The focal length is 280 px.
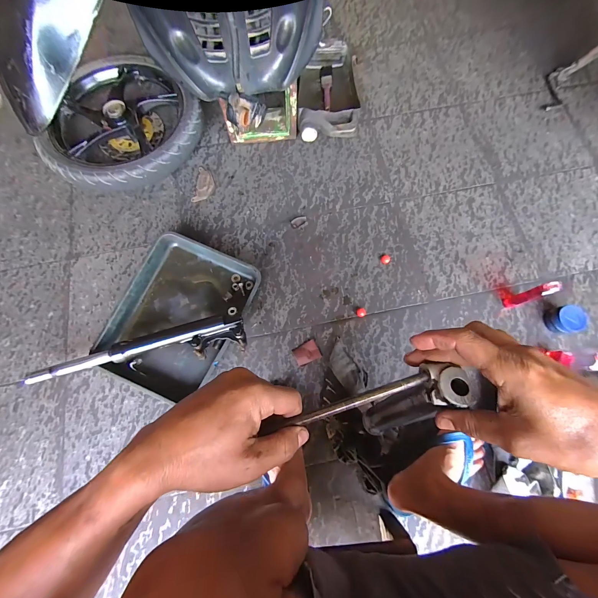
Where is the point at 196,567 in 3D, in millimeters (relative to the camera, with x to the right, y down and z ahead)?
(-66, 173, 179)

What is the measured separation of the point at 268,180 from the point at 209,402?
0.709 metres

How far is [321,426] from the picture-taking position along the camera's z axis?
614 mm

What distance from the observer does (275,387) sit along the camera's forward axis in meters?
0.233

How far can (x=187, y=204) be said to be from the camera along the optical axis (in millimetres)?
765

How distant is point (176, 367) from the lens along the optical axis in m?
0.648

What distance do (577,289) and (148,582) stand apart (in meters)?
0.960

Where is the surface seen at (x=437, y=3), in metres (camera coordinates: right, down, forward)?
(0.483, -1.033, 0.970)

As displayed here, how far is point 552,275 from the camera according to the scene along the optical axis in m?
0.702

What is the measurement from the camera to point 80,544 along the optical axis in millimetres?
189

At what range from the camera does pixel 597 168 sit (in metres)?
0.788

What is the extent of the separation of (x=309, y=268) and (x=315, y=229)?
0.114 m

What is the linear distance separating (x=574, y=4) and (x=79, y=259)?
181.6cm

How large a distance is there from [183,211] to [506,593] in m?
0.904

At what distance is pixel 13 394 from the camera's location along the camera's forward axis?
0.633 meters

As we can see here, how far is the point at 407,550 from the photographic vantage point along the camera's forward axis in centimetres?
47.1

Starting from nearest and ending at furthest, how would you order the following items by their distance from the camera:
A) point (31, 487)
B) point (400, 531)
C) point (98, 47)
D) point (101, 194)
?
point (400, 531) < point (31, 487) < point (101, 194) < point (98, 47)

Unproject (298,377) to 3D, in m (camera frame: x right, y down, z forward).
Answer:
(0.000, 0.182, 0.645)

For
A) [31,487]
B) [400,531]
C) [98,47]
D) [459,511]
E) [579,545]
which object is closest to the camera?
[579,545]

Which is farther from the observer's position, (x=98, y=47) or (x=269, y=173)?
(x=98, y=47)

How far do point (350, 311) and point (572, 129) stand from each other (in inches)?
34.56

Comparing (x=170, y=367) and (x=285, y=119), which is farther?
(x=285, y=119)

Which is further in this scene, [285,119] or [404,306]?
[285,119]
